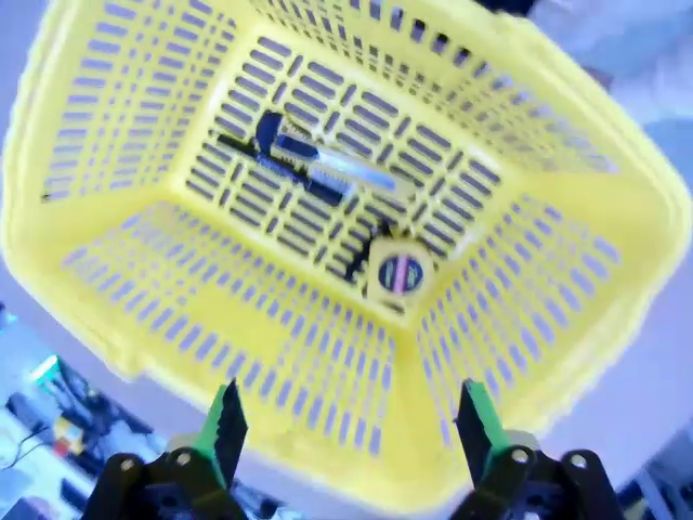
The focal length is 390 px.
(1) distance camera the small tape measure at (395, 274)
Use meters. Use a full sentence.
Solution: In this image, the depth of the small tape measure at (395, 274) is roughly 0.34 meters.
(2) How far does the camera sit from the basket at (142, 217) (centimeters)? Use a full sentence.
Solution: In this image, the depth of the basket at (142, 217) is roughly 31 centimeters.
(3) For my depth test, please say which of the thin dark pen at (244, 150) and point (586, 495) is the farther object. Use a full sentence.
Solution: Of the thin dark pen at (244, 150) and point (586, 495), the one with the larger depth is the thin dark pen at (244, 150).
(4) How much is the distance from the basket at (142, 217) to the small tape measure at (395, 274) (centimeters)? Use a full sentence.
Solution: As the crow flies, the basket at (142, 217) to the small tape measure at (395, 274) is 23 centimeters.
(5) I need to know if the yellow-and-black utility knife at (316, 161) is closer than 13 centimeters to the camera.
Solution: no
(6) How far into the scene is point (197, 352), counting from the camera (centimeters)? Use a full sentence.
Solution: From where the picture was taken, point (197, 352) is about 23 centimeters away.
